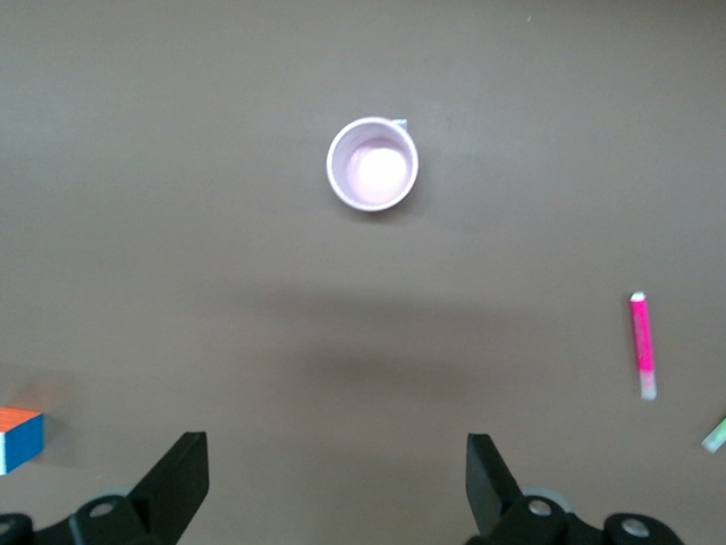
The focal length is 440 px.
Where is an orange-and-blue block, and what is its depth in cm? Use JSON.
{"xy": [17, 439], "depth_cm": 58.4}
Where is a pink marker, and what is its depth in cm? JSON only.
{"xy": [644, 348], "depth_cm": 52.3}
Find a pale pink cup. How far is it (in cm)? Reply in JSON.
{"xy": [373, 166], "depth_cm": 52.0}
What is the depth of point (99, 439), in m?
0.61
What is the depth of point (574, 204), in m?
0.51
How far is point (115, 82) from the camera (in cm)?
53.4
